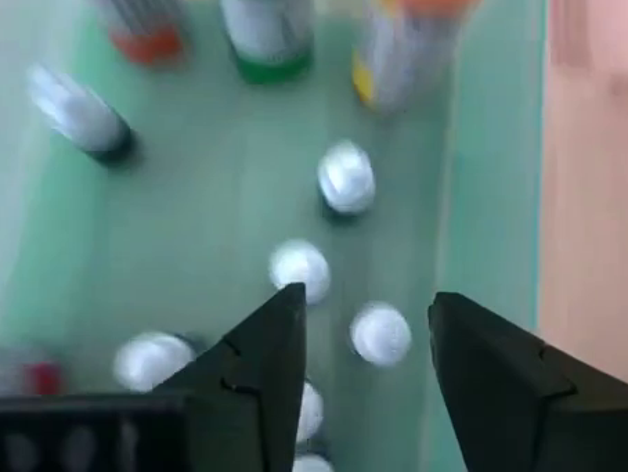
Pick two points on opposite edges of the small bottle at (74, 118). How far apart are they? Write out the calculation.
Real span ≈ 1.7 cm
Opposite edges: (62, 134), (93, 93)
Apparent span = √((93 - 62)² + (134 - 93)²) = 51 px
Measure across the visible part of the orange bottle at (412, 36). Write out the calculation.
Real span ≈ 3.1 cm
Opposite edges: (366, 24), (454, 47)
Apparent span = √((454 - 366)² + (47 - 24)²) = 91 px
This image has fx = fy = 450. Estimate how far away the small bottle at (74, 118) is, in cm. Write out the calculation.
Depth = focal length · real span / apparent span = 450 · 1.7 / 51 = 15.0 cm
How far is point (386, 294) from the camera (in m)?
0.17
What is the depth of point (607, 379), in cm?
6.4
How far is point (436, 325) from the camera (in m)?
0.10
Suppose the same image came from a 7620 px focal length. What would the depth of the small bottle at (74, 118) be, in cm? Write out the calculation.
Depth = focal length · real span / apparent span = 7620 · 1.7 / 51 = 254.0 cm
